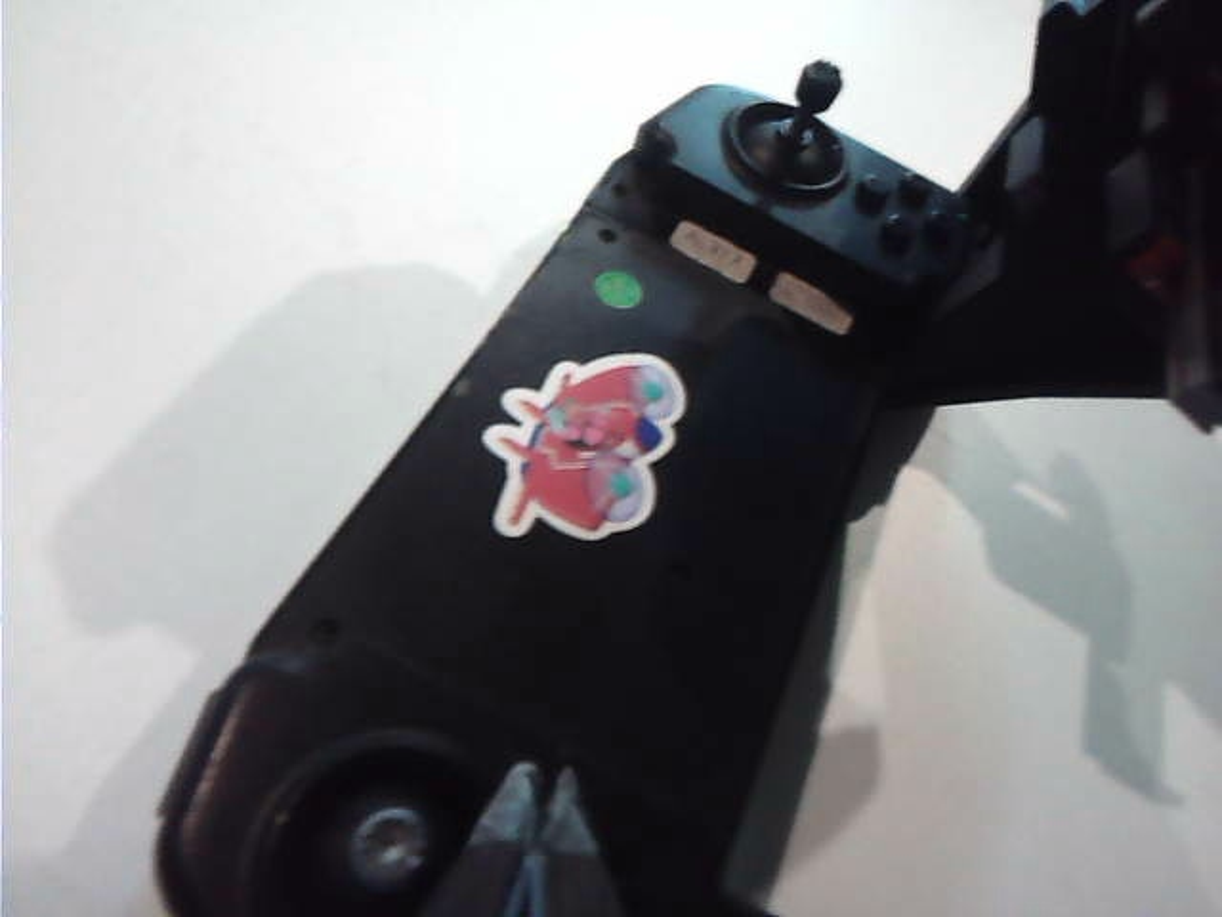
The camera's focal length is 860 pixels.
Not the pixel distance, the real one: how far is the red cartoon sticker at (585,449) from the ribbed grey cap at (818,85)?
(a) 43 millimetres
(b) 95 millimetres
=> b
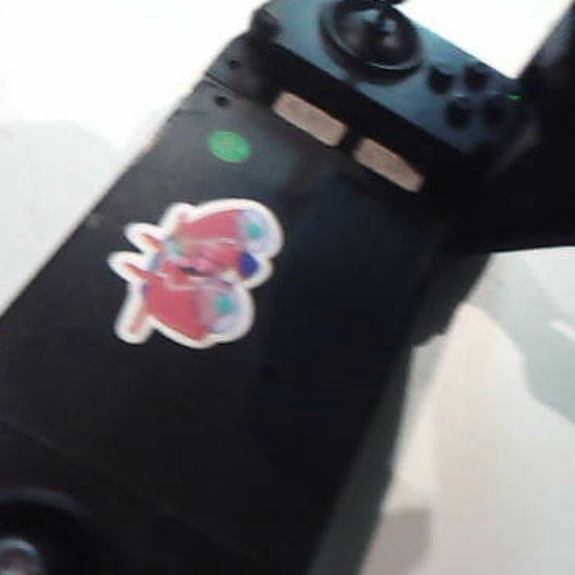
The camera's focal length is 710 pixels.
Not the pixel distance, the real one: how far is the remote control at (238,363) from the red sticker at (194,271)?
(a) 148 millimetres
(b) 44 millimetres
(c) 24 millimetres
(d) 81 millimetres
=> c
